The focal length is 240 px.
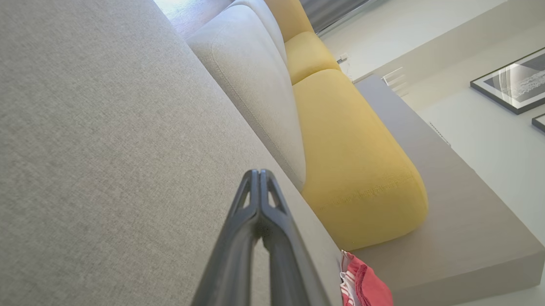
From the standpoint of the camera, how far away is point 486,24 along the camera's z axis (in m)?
1.71

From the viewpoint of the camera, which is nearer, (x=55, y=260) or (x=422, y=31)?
(x=55, y=260)

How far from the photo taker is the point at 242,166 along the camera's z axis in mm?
336

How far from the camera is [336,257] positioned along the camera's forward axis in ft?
1.90

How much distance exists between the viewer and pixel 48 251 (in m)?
0.12

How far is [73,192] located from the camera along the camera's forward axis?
13.6 centimetres

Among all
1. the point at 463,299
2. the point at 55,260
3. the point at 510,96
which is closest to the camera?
the point at 55,260

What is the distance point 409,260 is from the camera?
83.9 centimetres

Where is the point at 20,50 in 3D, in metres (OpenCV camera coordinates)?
(-0.166, -0.068, 0.140)

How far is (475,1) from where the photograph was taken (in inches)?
71.90

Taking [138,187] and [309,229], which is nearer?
[138,187]

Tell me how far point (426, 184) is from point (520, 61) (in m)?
1.28

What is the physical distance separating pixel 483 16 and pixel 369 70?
32.07 inches

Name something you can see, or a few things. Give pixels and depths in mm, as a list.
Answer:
- red garment [366,292]: 493 mm

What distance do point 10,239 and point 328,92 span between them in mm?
1370

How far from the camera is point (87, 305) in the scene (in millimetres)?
121

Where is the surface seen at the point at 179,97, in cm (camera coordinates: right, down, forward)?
(-10.9, -6.6, 27.6)

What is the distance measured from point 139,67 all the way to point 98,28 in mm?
47
